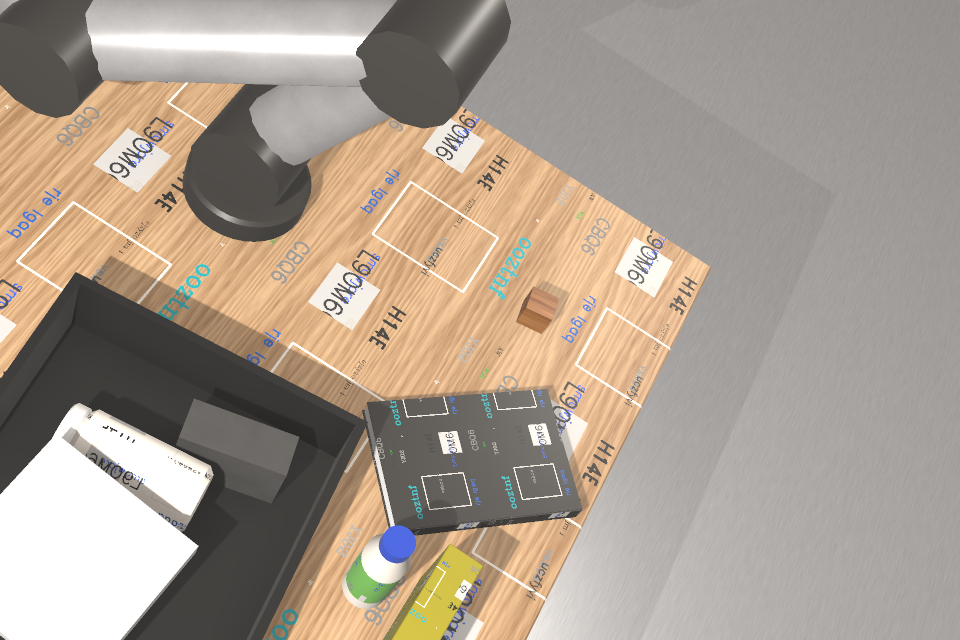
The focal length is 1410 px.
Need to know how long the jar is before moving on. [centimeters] 14cm.
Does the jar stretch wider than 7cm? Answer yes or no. No.
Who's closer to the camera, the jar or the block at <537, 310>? The jar.
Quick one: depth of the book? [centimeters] 139cm.
